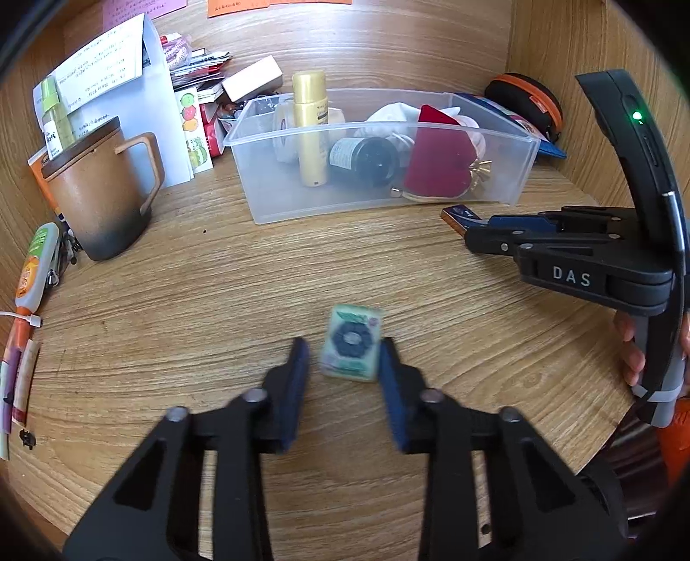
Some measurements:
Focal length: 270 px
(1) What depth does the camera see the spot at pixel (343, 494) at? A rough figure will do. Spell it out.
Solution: eight centimetres
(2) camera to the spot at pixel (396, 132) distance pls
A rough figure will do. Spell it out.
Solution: sixteen centimetres
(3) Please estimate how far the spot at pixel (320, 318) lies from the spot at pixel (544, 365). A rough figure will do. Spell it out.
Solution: fourteen centimetres
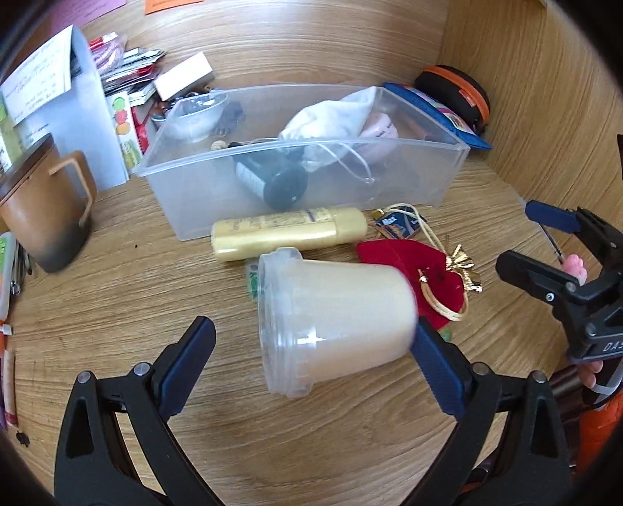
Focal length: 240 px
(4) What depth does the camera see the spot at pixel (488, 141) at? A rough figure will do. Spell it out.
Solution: thirty-one centimetres
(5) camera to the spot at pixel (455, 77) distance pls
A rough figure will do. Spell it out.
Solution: twenty-six centimetres
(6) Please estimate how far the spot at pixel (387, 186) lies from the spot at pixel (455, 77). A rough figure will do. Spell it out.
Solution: thirty-one centimetres
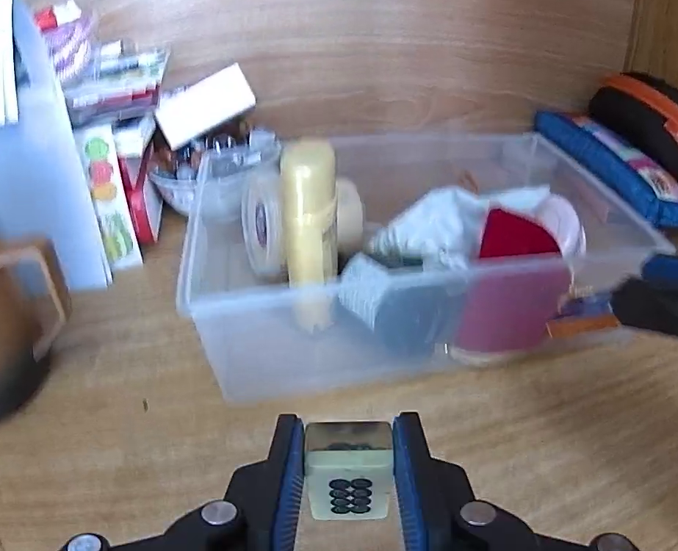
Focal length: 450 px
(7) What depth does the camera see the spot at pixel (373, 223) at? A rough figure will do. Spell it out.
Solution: thirty-five centimetres
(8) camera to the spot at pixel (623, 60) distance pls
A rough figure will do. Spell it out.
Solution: forty-two centimetres
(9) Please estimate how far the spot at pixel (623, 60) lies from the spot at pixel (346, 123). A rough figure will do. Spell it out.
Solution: thirty-five centimetres
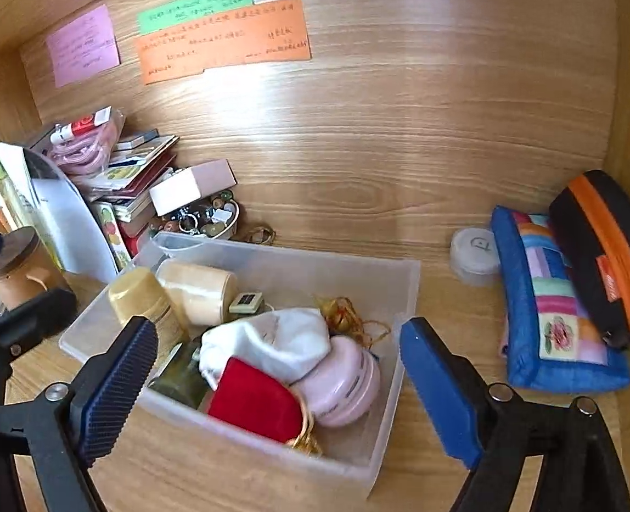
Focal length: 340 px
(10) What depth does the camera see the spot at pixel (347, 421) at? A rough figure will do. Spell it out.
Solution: twenty centimetres
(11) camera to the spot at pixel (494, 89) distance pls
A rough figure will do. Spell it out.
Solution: twenty-six centimetres
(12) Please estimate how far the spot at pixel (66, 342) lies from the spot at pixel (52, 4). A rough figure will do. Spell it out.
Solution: thirty-four centimetres
